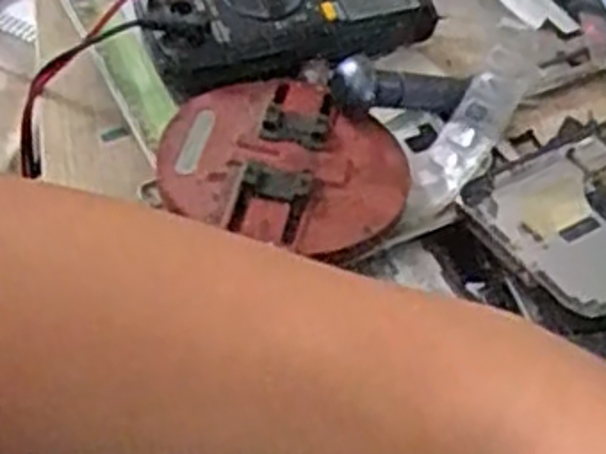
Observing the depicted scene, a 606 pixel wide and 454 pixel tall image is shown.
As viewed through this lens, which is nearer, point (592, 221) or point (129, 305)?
point (129, 305)

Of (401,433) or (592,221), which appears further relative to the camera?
(592,221)

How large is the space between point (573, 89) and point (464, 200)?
0.118m

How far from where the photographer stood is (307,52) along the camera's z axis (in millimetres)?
457

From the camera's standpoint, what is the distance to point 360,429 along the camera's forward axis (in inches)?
12.66

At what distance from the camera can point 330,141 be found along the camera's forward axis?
0.424 metres

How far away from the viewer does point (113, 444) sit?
0.336 meters

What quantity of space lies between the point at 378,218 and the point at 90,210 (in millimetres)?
110

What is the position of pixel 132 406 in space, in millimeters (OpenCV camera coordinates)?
(-51, 53, 327)

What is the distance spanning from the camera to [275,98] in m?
0.437

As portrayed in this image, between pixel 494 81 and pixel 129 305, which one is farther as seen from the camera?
pixel 494 81

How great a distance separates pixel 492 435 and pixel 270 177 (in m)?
0.143

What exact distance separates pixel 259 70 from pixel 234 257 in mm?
133

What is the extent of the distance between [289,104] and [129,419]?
0.517 feet

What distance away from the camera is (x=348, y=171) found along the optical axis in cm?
41.7

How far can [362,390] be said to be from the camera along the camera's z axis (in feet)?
1.036

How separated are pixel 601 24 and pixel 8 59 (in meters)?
0.644

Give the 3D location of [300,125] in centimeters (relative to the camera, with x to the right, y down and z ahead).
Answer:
(-0.1, -4.1, 42.5)

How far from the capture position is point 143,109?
0.480 meters

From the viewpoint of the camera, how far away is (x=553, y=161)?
0.445 meters

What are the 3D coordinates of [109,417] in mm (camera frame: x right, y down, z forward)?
(-58, 57, 329)
